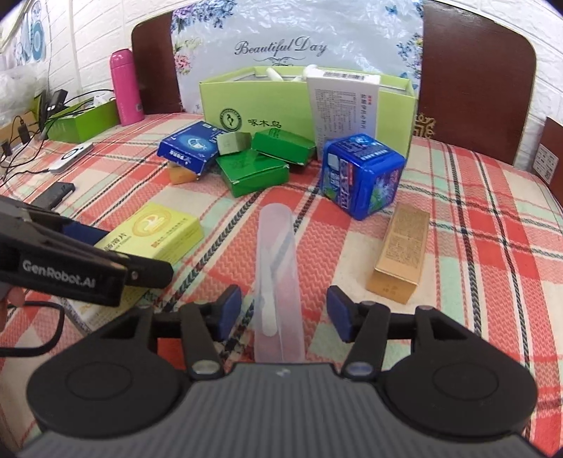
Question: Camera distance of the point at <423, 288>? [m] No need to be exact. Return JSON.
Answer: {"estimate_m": 0.16}

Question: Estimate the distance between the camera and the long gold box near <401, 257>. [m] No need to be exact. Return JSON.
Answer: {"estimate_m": 0.16}

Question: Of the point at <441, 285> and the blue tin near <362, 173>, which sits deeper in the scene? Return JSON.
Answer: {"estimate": "blue tin near <362, 173>"}

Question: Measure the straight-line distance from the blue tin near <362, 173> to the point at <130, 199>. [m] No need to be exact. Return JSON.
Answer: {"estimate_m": 0.25}

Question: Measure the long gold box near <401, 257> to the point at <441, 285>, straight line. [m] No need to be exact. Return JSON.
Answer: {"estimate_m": 0.05}

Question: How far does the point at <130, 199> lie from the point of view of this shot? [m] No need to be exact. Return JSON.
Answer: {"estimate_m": 0.26}

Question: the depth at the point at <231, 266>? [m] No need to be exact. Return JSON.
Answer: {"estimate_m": 0.18}

